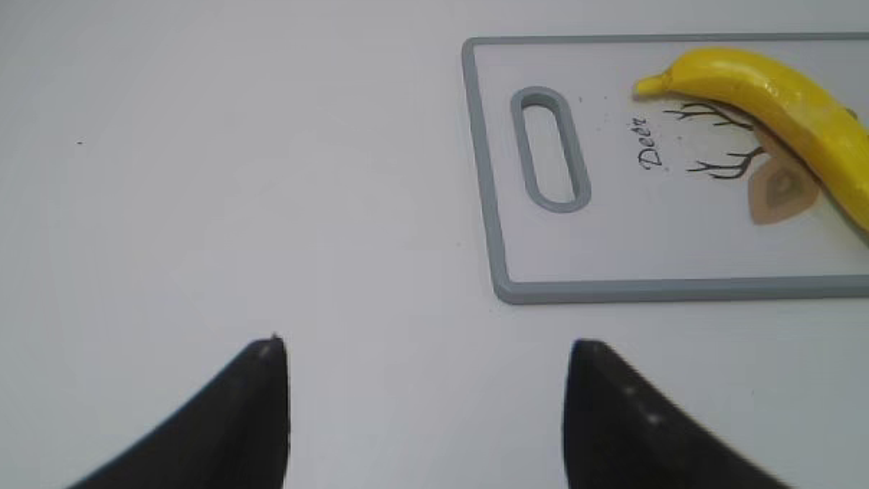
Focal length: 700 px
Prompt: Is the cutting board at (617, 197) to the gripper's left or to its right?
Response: The lateral correction needed for the cutting board at (617, 197) is to the right.

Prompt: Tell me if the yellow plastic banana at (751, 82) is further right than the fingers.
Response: Yes

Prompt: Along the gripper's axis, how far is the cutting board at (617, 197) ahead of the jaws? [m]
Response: The forward distance from the fingertips along the gripper's axis to the cutting board at (617, 197) is 0.305m.

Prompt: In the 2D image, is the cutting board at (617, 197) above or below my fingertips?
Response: The cutting board at (617, 197) appears above the fingertips in the 2D image.

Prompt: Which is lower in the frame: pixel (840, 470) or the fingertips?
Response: Pixel (840, 470) is lower in the frame.

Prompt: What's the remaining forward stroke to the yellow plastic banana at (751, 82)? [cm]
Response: Only counting the approach direction, the yellow plastic banana at (751, 82) is forward of the fingertip plane by 35.8cm.

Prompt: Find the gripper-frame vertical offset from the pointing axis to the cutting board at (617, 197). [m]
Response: The up/down offset of the cutting board at (617, 197) from the tool axis, in the gripper's own frame, is 0.073m down.

